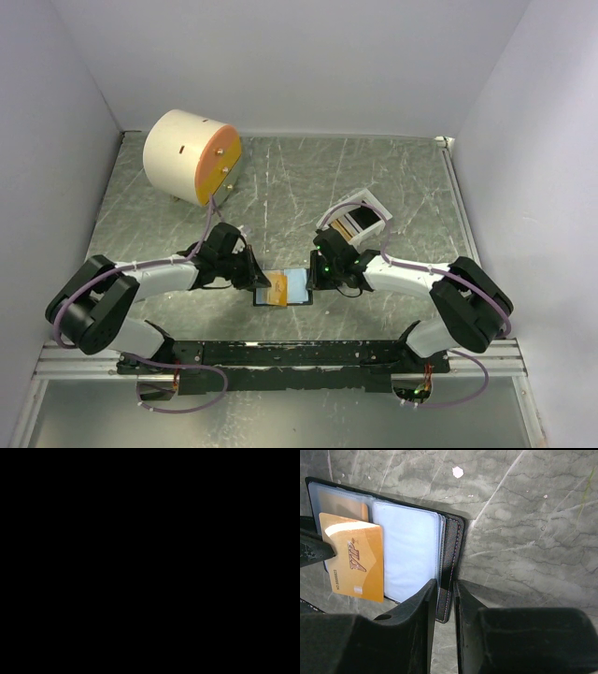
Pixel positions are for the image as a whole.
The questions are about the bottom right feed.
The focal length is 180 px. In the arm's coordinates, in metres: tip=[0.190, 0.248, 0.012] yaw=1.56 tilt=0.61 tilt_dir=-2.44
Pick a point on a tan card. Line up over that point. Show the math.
Tan card: at (344, 506)
Going straight down, the gripper lands at: (448, 581)
Offset right in the picture ≈ -0.091 m
Offset up in the picture ≈ 0.056 m
Picture right, in the arm's axes = (cos(yaw), sin(yaw)) = (cos(1.56), sin(1.56)) = (0.011, 1.000)
Picture up, in the arm's axes = (-sin(yaw), cos(yaw)) = (-1.000, 0.011)
Move = offset right · picture right + offset up · picture up = -0.091 · (0.011, 1.000) + 0.056 · (-1.000, 0.011) = (-0.057, -0.090) m
Goal = tip + move = (0.190, 0.248) + (-0.057, -0.090) = (0.133, 0.158) m
Distance to move = √((-0.057)² + (-0.090)²) = 0.107 m
Lined up before the move (within 0.02 m)? 0.107 ≥ 0.02, so no
